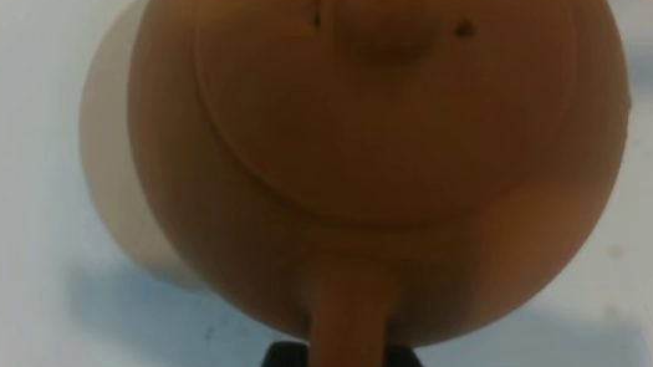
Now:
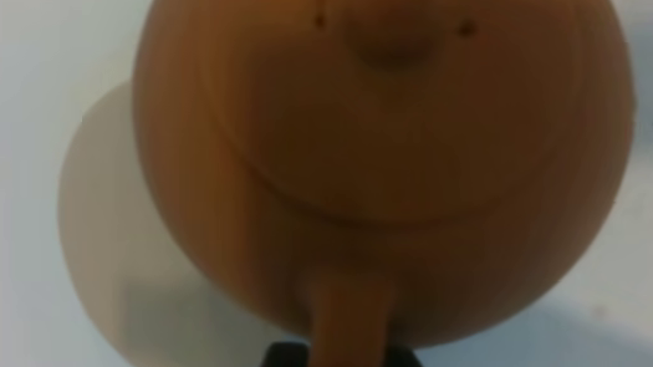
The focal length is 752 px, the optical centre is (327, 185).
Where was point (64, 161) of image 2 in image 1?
[105, 31]
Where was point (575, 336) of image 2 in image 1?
[581, 329]
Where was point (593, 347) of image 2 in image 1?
[596, 343]
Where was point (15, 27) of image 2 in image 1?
out of view
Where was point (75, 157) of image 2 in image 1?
[119, 31]
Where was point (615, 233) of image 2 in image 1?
[650, 244]
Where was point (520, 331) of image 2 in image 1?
[529, 312]
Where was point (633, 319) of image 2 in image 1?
[642, 326]
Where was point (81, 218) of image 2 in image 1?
[108, 93]
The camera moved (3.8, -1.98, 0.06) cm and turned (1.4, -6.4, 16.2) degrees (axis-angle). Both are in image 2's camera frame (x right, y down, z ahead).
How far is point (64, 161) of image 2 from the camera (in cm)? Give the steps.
In image 1: (105, 31)
Lens distortion: small
Without the rotation = (105, 31) rotated by (-1.4, 6.4, -16.2) degrees = (163, 108)
Parallax in x = 163 − 64 = 99 px
Pixels from centre = 163 − 327 = -164 px
Depth = (focal length × move right − pixels from centre × move ahead) ÷ parallax = (752 × 3.8 − (-164) × 0.06) ÷ 99 = (2857.6 − (-9.84)) ÷ 99 = 2867.44 ÷ 99 = 29.0 cm
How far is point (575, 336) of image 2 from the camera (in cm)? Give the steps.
In image 1: (581, 329)
Lens distortion: small
Without the rotation = (581, 329) rotated by (-1.4, 6.4, -16.2) degrees = (714, 262)
Parallax in x = 714 − 575 = 139 px
Pixels from centre = 714 − 327 = 387 px
Depth = (focal length × move right − pixels from centre × move ahead) ÷ parallax = (752 × 3.8 − 387 × 0.06) ÷ 139 = (2857.6 − 23.22) ÷ 139 = 2834.38 ÷ 139 = 20.4 cm
